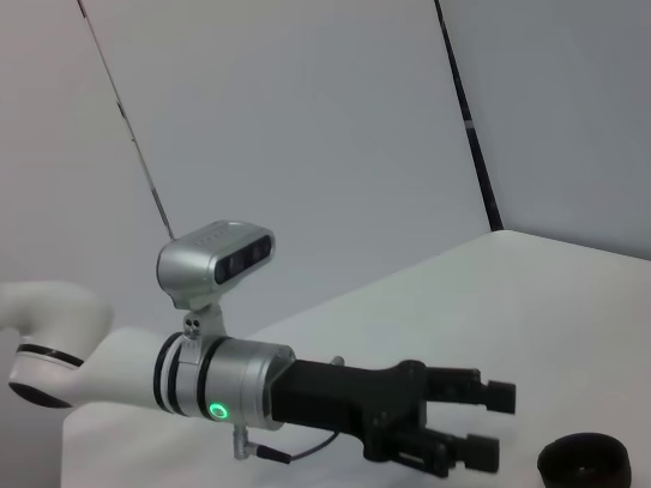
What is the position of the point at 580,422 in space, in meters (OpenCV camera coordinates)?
(0.179, 0.125, 0.511)

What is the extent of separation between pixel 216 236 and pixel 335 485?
0.653 ft

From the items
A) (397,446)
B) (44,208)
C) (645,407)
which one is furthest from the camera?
(44,208)

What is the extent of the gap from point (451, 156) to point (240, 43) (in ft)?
1.019

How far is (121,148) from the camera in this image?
0.805 m

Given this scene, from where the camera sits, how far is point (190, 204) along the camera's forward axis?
0.842m

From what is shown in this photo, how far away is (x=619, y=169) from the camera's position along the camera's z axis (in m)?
0.744

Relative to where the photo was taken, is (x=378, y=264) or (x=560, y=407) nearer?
(x=560, y=407)

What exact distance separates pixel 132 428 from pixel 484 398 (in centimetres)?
39.7

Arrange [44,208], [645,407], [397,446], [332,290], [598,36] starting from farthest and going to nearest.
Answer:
[332,290] → [44,208] → [598,36] → [645,407] → [397,446]

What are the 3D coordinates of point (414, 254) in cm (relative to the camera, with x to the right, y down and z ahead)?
(11.8, 1.4, 95.9)

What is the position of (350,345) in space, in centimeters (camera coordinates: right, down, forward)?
(2.7, 10.7, 76.3)

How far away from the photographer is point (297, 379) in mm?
480

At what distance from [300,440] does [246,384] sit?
145mm

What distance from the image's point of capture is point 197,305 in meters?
0.491

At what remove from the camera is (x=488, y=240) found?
0.970 metres

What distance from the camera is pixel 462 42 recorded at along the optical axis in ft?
3.006

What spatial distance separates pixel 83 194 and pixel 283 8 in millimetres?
308

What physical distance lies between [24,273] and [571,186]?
61.5cm

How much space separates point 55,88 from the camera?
77.1 centimetres

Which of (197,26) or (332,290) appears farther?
(332,290)

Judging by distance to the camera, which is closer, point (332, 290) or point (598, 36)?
point (598, 36)

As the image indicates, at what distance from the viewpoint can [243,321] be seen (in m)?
0.893
